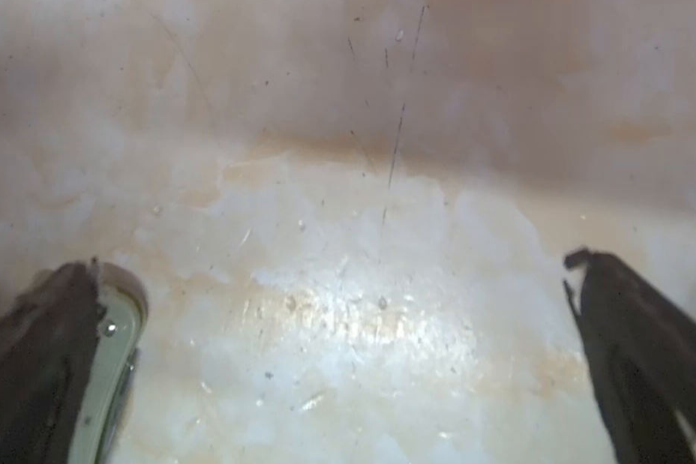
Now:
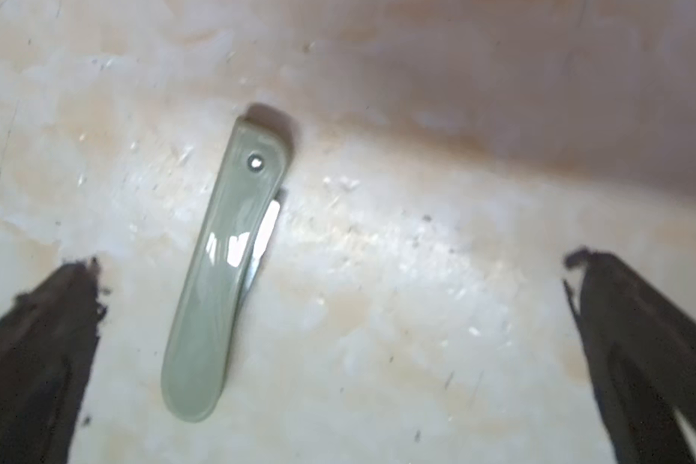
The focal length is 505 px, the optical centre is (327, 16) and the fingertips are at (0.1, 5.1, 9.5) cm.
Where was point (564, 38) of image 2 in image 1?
[377, 197]
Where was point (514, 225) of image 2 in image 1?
[346, 381]
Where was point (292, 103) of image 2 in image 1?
[145, 265]
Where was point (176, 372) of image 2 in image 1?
out of view
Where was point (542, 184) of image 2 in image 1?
[368, 339]
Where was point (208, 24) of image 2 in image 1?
[72, 190]
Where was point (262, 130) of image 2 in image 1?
[118, 293]
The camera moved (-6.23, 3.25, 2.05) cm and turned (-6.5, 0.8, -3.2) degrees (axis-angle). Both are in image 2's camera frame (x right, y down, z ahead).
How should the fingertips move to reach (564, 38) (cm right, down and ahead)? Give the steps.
Match in image 1: (377, 197)
Lens distortion: small
Without the rotation = (377, 197) rotated by (6.5, -0.8, 3.2) degrees = (360, 137)
Shift in x = 360 - 564 = -204 px
Pixels from centre = 360 - 327 = 33 px
Depth = (focal length * move right - pixels from centre * move ahead) / shift = (505 * (-6.23) - 33 * 2.05) / (-204) = (-3146.15 - 67.65) / (-204) = -3213.8 / (-204) = 15.8 cm
Right of the camera = (x - centre x) * depth / focal length = (564 - 327) * 15.8 / 505 = 7.4 cm
Down from the camera = (y - centre y) * depth / focal length = (38 - 16) * 15.8 / 505 = 0.7 cm
Offset = (right, down, depth) - fingertips = (7.4, 0.7, 15.8) - (0.1, 5.1, 9.5) = (7.3, -4.4, 6.3) cm
Between the fingers? no
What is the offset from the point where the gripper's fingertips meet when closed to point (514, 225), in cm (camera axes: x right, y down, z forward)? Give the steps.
Match in image 1: (346, 381)
Lens distortion: small
Without the rotation = (346, 381) rotated by (6.5, -0.8, 3.2) degrees = (320, 300)
Shift in x = 320 - 514 = -194 px
Pixels from centre = 320 - 327 = -7 px
Depth = (focal length * move right - pixels from centre * move ahead) / shift = (505 * (-6.23) - (-7) * 2.05) / (-194) = (-3146.15 - (-14.35)) / (-194) = -3131.8 / (-194) = 16.1 cm
Right of the camera ≈ 6.0 cm
Down from the camera ≈ 6.2 cm
Offset = (right, down, depth) - fingertips = (6.0, 6.2, 16.1) - (0.1, 5.1, 9.5) = (5.9, 1.1, 6.6) cm
Between the fingers? no
